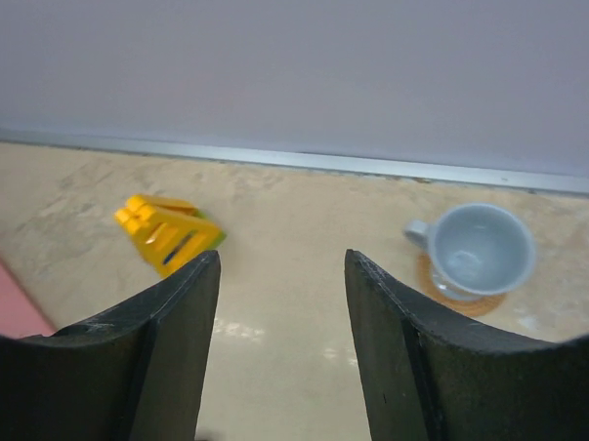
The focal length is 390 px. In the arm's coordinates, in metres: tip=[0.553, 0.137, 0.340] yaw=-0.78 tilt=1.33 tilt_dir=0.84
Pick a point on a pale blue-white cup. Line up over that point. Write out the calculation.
Pale blue-white cup: pixel (481, 249)
Going straight down, the gripper lands at: (344, 349)
Error right in the picture ≈ 0.150 m
Error up in the picture ≈ 0.089 m
Picture right, in the arm's axes = (cos(yaw), sin(yaw)) = (cos(-0.78), sin(-0.78)) = (0.711, -0.703)
Picture up, in the arm's axes = (-sin(yaw), cos(yaw)) = (0.703, 0.711)
Move = error right × picture right + error up × picture up = 0.150 × (0.711, -0.703) + 0.089 × (0.703, 0.711) = (0.169, -0.042) m
New position = tip + move = (0.553, 0.137) + (0.169, -0.042) = (0.722, 0.095) m
Length of the move = √(0.169² + (-0.042)²) = 0.174 m
Already lined up (within 0.02 m)? 0.174 ≥ 0.02, so no
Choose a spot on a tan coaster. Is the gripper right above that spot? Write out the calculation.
Tan coaster: pixel (462, 303)
Going straight down, the gripper lands at: (344, 349)
Error right in the picture ≈ 0.132 m
Error up in the picture ≈ 0.043 m
Picture right, in the arm's axes = (cos(yaw), sin(yaw)) = (cos(-0.78), sin(-0.78)) = (0.711, -0.703)
Picture up, in the arm's axes = (-sin(yaw), cos(yaw)) = (0.703, 0.711)
Move = error right × picture right + error up × picture up = 0.132 × (0.711, -0.703) + 0.043 × (0.703, 0.711) = (0.124, -0.062) m
New position = tip + move = (0.553, 0.137) + (0.124, -0.062) = (0.677, 0.075) m
Length of the move = √(0.124² + (-0.062)²) = 0.139 m
Lined up (within 0.02 m)? 0.139 ≥ 0.02, so no
